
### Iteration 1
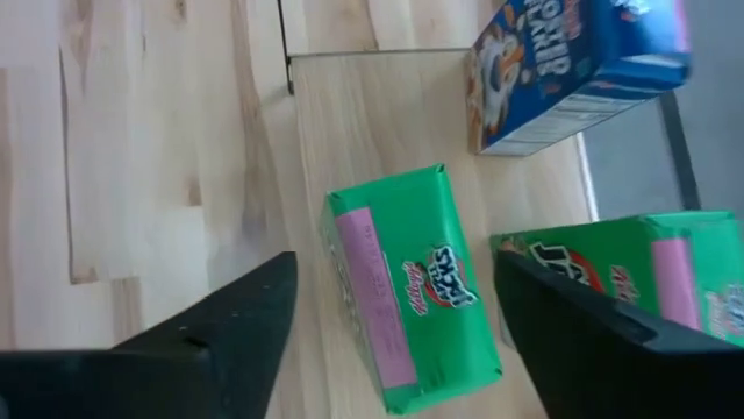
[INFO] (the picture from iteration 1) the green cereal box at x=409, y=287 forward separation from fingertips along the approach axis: 0.7 cm

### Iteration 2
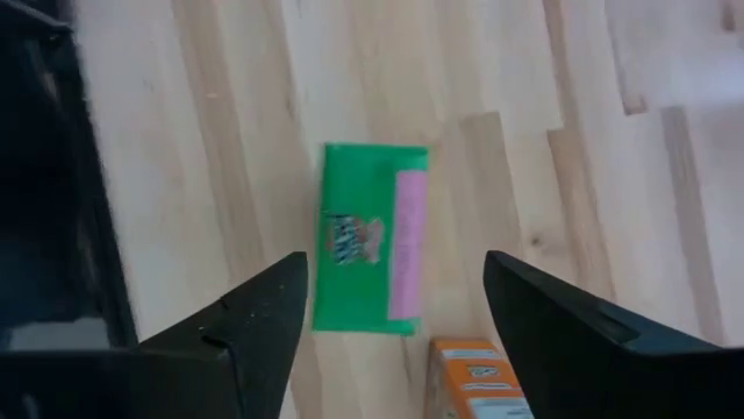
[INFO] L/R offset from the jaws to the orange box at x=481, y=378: right: 5.2 cm
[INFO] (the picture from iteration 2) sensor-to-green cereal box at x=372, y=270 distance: 14.1 cm
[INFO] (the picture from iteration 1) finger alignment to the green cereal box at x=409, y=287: right: 0.2 cm, then down: 0.9 cm
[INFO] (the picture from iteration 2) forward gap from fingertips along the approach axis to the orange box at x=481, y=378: 6.7 cm
